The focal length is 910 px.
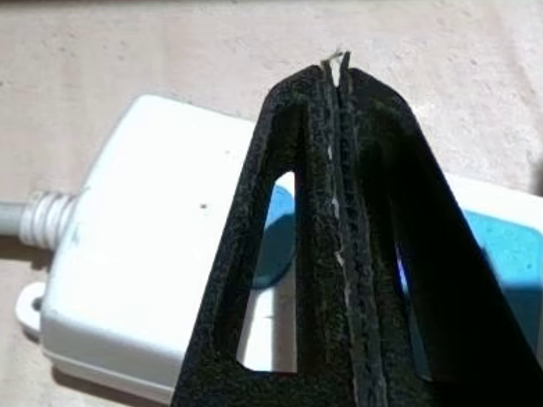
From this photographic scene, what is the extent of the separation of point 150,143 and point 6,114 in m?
0.05

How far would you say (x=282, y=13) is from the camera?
225 millimetres

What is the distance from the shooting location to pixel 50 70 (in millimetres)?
215

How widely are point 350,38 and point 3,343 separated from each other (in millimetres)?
108

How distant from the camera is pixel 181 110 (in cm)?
17.8

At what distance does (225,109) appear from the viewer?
0.21 m

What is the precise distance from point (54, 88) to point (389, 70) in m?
0.08

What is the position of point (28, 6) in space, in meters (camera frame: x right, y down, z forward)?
(-0.062, -0.050, 0.224)

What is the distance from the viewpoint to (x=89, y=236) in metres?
0.17

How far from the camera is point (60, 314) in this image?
0.16 m

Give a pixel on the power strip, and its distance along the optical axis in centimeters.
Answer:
(147, 247), 16.4 centimeters

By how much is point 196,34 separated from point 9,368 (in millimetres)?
91

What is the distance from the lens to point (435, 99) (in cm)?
21.5

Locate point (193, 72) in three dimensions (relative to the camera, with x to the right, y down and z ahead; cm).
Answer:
(-1.9, -3.2, 21.6)

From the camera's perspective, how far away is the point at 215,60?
0.22 meters
